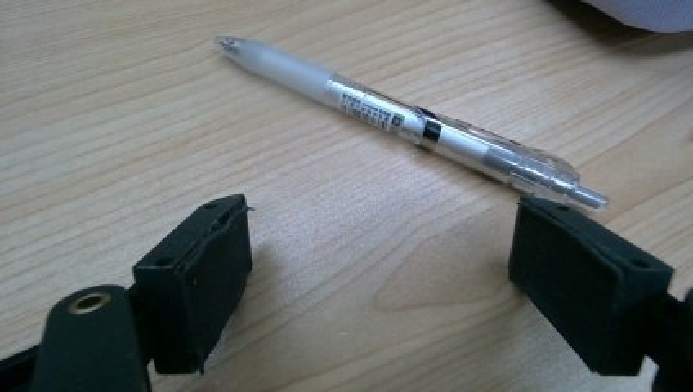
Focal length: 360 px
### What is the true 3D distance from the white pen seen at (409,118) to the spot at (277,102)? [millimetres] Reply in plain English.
The distance separating the white pen seen at (409,118) and the spot at (277,102) is roughly 51 mm.

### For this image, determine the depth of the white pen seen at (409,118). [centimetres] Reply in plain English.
The camera is separated from the white pen seen at (409,118) by 12.1 cm.

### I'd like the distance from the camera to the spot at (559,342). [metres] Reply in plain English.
Looking through the camera, the spot at (559,342) is about 0.096 m away.

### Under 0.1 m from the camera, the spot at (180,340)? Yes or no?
Yes

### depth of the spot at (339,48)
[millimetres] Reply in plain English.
Looking through the camera, the spot at (339,48) is about 151 mm away.

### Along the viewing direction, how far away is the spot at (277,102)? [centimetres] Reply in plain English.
Looking through the camera, the spot at (277,102) is about 13.6 cm away.

